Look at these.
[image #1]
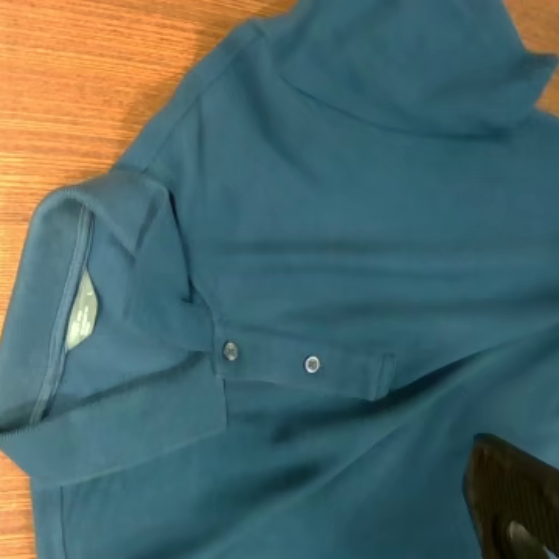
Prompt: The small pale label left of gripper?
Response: yep

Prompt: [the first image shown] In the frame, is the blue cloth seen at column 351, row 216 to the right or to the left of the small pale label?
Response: right

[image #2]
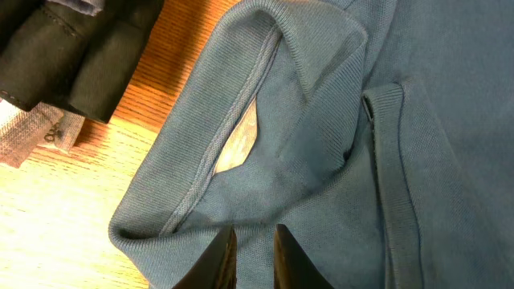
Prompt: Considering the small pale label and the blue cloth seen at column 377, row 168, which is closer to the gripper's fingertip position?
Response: the small pale label

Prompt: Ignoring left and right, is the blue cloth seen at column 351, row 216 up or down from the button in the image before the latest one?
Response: up

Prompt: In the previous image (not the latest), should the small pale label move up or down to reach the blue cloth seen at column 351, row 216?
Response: up

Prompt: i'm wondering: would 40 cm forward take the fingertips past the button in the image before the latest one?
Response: yep

